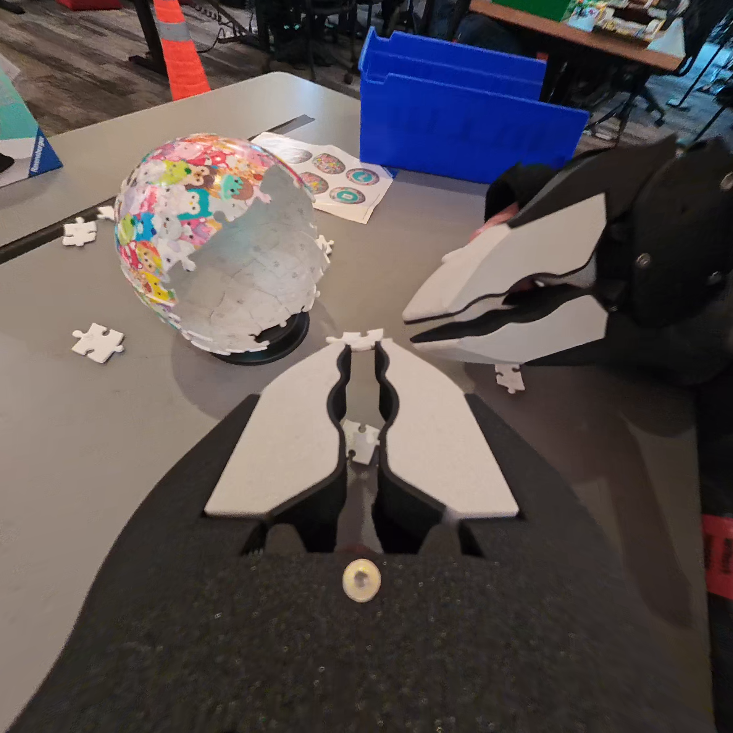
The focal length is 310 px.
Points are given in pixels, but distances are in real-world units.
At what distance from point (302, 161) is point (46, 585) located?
480 millimetres

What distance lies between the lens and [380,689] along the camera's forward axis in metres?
0.039

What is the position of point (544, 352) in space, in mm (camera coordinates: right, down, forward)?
(85, -7, 147)

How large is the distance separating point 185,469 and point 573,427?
10.77 inches

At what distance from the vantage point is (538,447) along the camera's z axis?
234 millimetres

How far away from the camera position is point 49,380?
21.6cm

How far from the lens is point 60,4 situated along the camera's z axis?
8.561 feet

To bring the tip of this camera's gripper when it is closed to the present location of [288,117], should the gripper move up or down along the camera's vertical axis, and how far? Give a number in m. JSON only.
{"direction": "up", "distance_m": 0.391}

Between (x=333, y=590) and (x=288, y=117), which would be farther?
(x=288, y=117)

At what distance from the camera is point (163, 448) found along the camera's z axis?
0.201 metres

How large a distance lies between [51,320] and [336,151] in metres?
0.397

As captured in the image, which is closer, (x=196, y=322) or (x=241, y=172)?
(x=241, y=172)

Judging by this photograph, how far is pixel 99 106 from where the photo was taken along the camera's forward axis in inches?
69.63

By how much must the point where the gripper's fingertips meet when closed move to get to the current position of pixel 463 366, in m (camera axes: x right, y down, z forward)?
(0.085, 0.010, 0.123)

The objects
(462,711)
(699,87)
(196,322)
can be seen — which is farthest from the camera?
(699,87)

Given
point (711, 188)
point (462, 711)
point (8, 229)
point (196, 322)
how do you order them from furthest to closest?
point (8, 229) → point (196, 322) → point (711, 188) → point (462, 711)

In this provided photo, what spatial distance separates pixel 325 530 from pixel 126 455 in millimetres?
135

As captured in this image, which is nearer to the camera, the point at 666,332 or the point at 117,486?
the point at 117,486

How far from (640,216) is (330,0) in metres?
3.145

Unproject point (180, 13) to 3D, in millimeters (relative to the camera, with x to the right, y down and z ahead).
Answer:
(-774, -1465, 1277)

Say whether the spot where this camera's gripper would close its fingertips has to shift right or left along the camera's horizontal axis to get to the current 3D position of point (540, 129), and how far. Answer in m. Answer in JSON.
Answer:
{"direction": "right", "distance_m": 0.218}

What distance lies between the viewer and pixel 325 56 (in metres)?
2.496

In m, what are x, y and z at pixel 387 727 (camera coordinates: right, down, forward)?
(0.002, 0.043, 0.036)

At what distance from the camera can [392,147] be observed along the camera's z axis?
0.421 metres

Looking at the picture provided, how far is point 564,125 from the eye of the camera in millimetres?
379

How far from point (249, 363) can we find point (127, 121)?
1.465ft

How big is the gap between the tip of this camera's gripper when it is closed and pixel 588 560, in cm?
10.7
